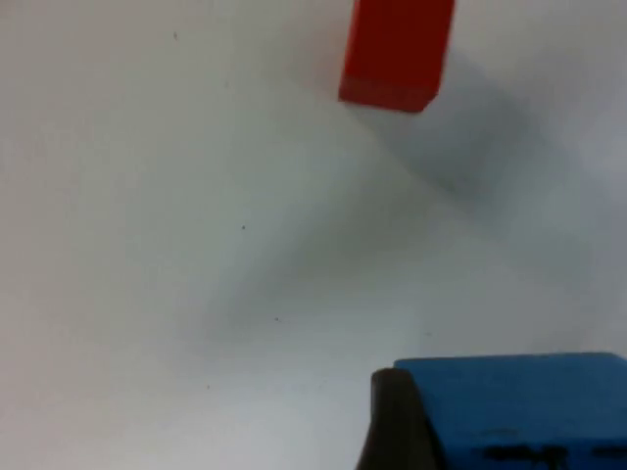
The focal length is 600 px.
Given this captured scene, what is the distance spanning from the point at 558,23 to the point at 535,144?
4.1 cm

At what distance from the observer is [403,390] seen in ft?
0.34

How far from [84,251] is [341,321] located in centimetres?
8.7

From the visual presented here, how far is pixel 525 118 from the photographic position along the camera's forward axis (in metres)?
0.20

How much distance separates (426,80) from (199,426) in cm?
13.0

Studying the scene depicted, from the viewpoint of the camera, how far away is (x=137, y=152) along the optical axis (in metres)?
0.20

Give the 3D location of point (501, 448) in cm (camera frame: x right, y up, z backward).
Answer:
(2.8, -2.9, -9.0)

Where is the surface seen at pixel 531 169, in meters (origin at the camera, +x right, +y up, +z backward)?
(0.074, 0.028, -0.203)

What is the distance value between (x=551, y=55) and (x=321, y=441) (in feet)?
0.49

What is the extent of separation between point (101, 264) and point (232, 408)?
6.4cm

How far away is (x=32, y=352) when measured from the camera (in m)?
0.19

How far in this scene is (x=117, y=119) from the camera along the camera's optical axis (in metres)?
0.19

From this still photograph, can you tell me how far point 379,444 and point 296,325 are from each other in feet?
0.37

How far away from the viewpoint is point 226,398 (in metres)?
0.20

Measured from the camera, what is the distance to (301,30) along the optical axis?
0.20 meters

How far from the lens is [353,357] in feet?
0.66

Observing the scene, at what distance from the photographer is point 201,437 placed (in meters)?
0.20

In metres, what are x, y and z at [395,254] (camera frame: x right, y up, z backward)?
(0.028, -0.001, -0.201)
